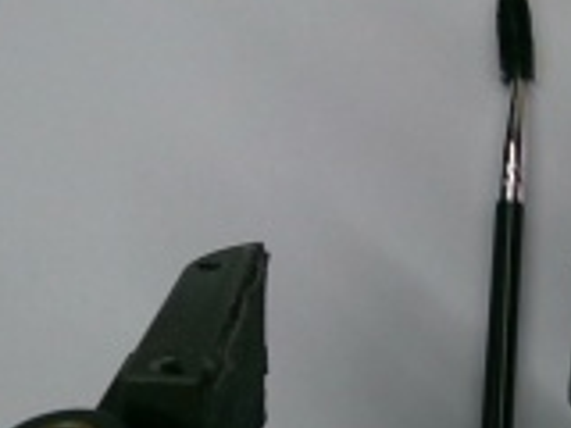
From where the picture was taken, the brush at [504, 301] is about 150 mm away.
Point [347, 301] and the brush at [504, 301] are 32 mm apart.
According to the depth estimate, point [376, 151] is 170 mm from the camera.
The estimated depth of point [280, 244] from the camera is 167 mm.
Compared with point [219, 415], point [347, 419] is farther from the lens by 76 mm.
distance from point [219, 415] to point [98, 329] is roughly 101 mm
